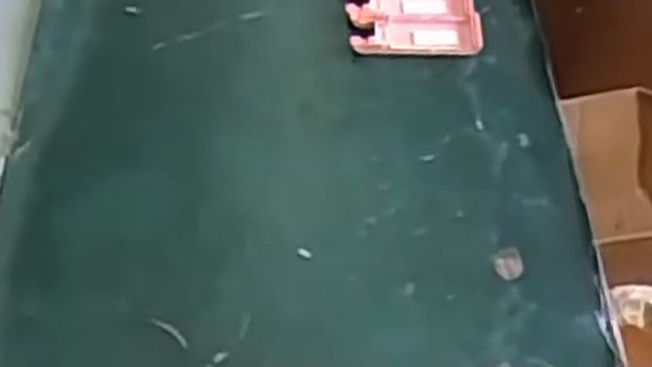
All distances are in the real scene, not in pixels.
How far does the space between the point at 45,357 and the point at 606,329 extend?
35.0 cm

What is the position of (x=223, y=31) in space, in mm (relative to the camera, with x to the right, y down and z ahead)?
(-81, -121, 795)

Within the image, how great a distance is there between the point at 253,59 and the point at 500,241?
0.803ft

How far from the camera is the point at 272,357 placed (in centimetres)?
62.5

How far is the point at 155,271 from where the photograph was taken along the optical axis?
665 millimetres

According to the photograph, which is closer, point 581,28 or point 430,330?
point 430,330

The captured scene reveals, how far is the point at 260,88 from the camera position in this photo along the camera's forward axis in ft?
2.499

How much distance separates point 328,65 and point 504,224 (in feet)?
0.640

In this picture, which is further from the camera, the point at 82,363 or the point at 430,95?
the point at 430,95

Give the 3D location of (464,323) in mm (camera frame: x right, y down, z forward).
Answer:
(89, 89, 637)

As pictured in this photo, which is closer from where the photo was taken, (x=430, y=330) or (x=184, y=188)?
(x=430, y=330)

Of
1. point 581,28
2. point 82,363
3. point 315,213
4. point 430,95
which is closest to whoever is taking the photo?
point 82,363

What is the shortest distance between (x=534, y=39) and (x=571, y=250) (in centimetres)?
20.5

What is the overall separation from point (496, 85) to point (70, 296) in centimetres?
35.1

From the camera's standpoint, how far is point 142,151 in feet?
2.353

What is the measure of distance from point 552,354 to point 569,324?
0.082ft

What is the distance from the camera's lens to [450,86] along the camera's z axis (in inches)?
30.50

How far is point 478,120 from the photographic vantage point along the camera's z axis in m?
0.744

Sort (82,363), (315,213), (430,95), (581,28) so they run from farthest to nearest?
(581,28) > (430,95) > (315,213) > (82,363)

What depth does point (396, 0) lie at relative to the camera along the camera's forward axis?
82.5 centimetres

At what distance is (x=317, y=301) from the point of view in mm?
651

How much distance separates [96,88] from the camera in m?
0.752

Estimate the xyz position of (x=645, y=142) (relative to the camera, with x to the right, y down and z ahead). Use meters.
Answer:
(0.359, -0.045, 1.094)
